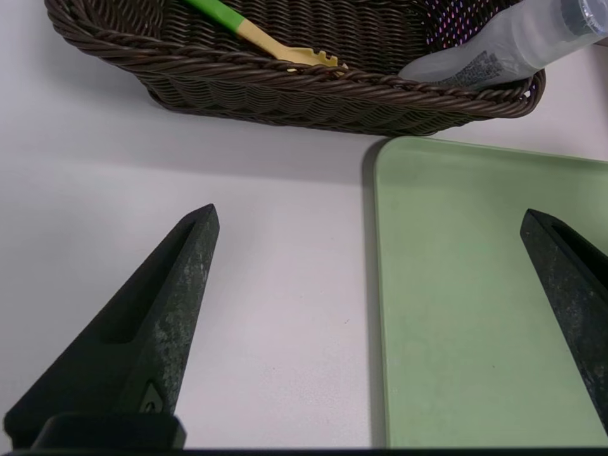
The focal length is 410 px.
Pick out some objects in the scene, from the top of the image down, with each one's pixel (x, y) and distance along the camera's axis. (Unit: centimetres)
green wooden fork: [242, 27], 31.6 cm
dark brown wicker basket: [189, 63], 21.1 cm

